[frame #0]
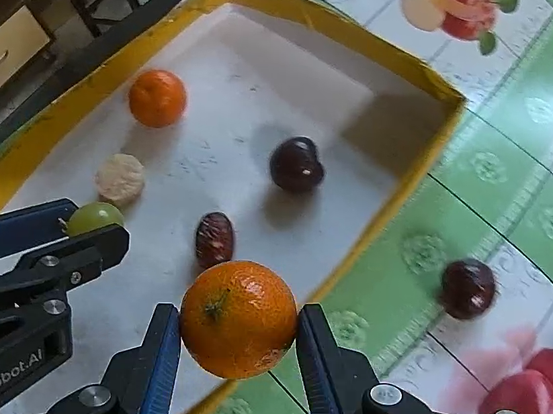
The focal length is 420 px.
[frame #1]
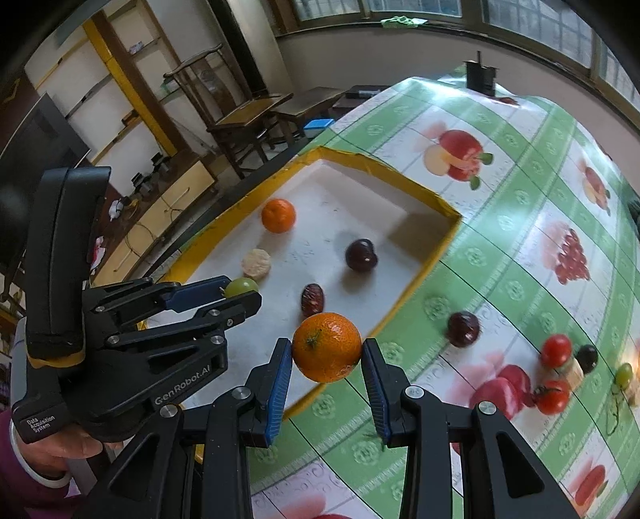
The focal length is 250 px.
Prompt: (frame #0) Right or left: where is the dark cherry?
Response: Right

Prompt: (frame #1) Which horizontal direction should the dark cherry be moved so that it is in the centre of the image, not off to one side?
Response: Left

